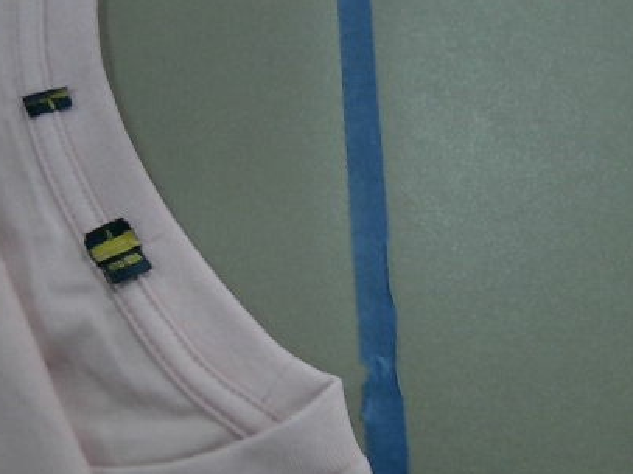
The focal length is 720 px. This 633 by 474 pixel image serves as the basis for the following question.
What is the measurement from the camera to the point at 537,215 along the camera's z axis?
7.71 inches

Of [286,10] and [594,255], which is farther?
[286,10]

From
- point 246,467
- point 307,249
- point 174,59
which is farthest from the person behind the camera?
point 174,59

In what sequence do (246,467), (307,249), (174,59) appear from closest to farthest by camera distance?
(246,467) < (307,249) < (174,59)

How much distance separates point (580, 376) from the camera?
17.8 cm

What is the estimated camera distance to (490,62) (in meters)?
0.215

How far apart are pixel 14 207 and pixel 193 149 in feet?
0.163

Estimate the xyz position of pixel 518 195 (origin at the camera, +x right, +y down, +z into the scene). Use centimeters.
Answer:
(5.4, -1.1, 19.8)

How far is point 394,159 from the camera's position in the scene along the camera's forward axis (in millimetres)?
200

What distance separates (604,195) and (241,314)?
0.103m

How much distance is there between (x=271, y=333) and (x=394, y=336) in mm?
31

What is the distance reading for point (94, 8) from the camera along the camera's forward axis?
0.702 ft

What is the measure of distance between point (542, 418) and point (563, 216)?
55mm

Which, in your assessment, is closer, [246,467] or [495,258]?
[246,467]

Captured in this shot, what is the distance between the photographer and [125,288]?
179 millimetres

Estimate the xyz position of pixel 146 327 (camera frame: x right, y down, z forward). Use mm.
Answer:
(-42, 22, 175)

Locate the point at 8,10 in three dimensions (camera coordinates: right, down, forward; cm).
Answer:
(-9.1, -6.7, 21.2)

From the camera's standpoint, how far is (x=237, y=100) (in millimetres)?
205

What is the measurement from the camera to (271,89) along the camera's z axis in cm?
20.7

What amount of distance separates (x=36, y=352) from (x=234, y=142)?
7.6 centimetres

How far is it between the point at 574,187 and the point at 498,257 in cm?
3.1

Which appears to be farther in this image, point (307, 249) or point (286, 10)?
point (286, 10)

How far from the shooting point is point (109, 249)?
0.183 meters
